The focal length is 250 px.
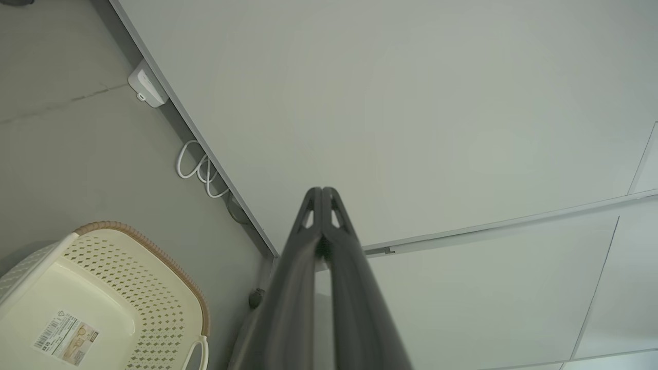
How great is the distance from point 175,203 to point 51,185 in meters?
0.264

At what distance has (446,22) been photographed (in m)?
0.510

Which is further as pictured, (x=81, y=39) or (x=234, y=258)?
(x=234, y=258)

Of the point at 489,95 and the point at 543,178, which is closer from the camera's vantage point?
the point at 489,95

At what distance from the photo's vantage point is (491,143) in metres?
0.654

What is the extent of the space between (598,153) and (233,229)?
43.76 inches

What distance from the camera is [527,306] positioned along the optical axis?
102.5 centimetres

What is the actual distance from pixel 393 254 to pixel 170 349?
713 mm

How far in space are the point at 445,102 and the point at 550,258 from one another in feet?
2.433

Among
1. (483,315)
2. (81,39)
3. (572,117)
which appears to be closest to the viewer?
(81,39)

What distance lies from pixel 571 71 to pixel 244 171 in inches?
33.85

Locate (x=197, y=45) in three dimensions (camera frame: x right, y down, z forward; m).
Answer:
(-0.296, -0.298, 0.560)

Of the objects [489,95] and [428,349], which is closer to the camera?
[489,95]

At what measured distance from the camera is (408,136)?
65.9cm

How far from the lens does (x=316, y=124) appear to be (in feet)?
2.138

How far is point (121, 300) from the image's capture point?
0.444 metres

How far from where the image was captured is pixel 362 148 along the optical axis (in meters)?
0.685

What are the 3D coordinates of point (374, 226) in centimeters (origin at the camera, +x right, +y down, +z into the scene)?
(15.9, 16.9, 84.7)

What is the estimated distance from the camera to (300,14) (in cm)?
51.6

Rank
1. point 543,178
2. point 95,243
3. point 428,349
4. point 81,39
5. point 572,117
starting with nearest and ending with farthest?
1. point 95,243
2. point 81,39
3. point 572,117
4. point 543,178
5. point 428,349

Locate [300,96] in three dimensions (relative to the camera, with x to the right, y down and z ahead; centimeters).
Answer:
(-6.6, -19.7, 61.3)

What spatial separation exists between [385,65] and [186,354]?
2.264ft

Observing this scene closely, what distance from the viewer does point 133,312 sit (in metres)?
0.459
